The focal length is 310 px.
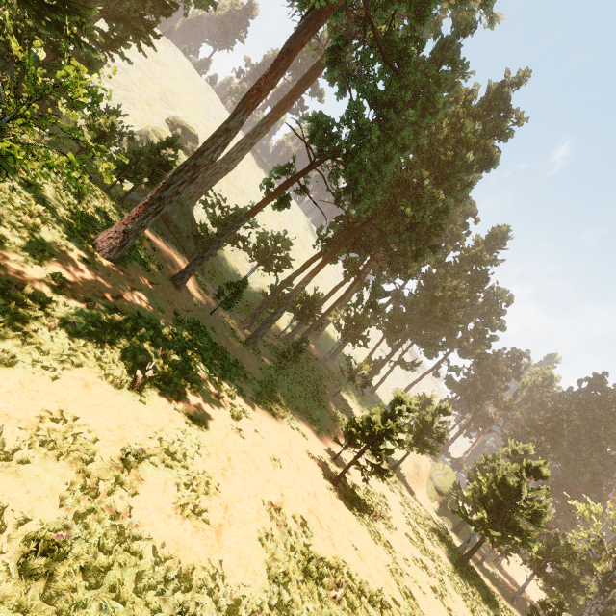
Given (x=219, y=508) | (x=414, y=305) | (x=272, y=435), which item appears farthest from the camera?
(x=414, y=305)

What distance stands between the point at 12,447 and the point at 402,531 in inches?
774

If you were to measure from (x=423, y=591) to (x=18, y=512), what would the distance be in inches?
630

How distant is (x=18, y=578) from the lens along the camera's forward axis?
3.71m

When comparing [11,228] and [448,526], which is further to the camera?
[448,526]

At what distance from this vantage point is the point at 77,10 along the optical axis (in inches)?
455

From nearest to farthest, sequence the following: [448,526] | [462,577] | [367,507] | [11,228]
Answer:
[11,228], [367,507], [462,577], [448,526]

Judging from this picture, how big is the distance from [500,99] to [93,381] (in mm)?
32912

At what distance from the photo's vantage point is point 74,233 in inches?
483

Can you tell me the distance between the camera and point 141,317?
12.5 m

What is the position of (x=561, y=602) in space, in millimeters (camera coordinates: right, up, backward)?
(16494, -19124, -20031)

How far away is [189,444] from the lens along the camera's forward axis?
8633mm

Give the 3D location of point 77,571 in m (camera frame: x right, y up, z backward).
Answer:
(-3.06, -3.49, -4.09)

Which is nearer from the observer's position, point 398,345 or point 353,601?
point 353,601

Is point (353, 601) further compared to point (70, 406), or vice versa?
point (353, 601)

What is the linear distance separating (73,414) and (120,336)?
4.44 metres

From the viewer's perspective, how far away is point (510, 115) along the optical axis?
996 inches

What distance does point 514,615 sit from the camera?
2484 cm

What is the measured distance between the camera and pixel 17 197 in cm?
1058

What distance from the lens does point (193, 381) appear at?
1213cm

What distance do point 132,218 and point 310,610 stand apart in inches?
576

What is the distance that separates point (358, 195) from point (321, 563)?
18.0 metres

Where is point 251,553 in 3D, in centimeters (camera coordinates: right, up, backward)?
(-124, -542, -679)
